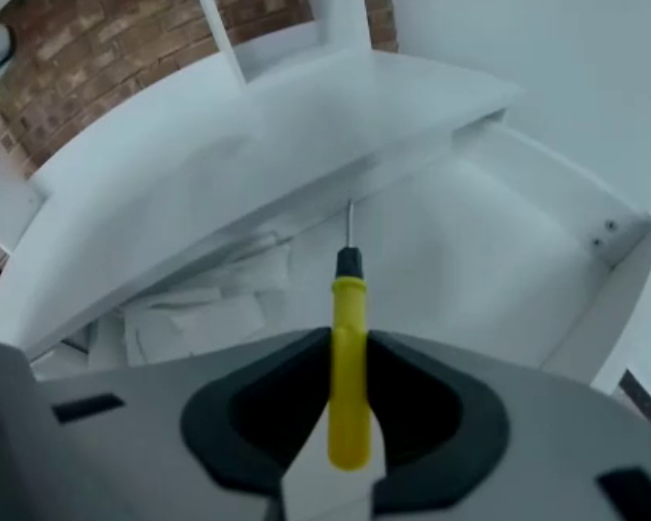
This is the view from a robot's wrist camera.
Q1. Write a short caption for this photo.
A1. Gripper holding a screwdriver over an open drawer

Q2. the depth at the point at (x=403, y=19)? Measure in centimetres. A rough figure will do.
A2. 50cm

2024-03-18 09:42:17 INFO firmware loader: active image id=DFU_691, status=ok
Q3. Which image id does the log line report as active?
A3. DFU_691

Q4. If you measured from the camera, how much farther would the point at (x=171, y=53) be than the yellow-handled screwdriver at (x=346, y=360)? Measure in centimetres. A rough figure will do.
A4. 35cm

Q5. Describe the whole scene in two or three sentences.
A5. A gripper with black jaws holds a yellow screwdriver with its metal tip pointing away from the camera. Beyond it is an open white drawer with some crumpled white material inside, below a white surface. A brown brick-patterned area shows in the top left corner.

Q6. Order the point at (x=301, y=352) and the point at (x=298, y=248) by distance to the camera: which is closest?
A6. The point at (x=301, y=352)

